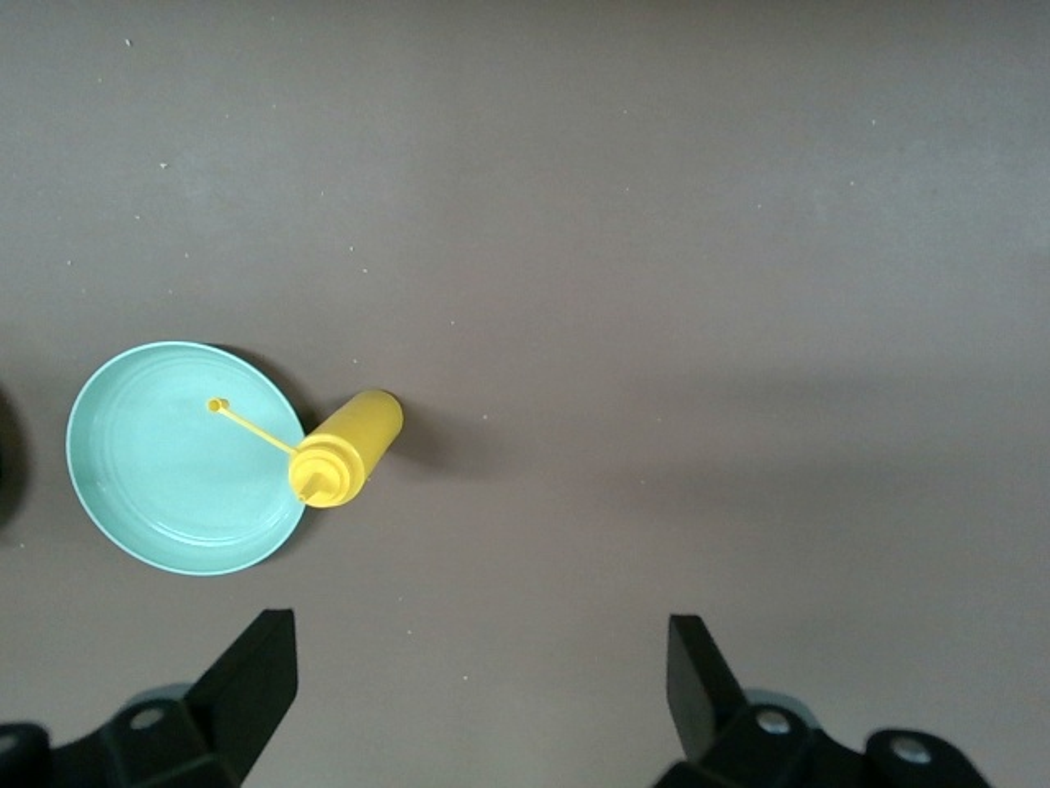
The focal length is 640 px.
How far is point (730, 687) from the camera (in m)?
0.116
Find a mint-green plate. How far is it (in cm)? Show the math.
Location: (176, 483)
Edges: (184, 342), (184, 573)
Size in pixels = 573 - 342 = 231 px
True size ≈ 19.7 cm
Distance from the camera = focal length × true size / size in pixels = 640 × 19.7 / 231 = 54.6 cm
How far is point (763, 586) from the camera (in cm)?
55.6
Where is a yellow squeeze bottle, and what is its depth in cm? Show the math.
Location: (333, 460)
Edges: (323, 424), (371, 472)
Size in pixels = √((371 - 323)² + (472 - 424)²) = 68 px
True size ≈ 4.3 cm
Distance from the camera = focal length × true size / size in pixels = 640 × 4.3 / 68 = 40.5 cm
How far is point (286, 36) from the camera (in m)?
0.466
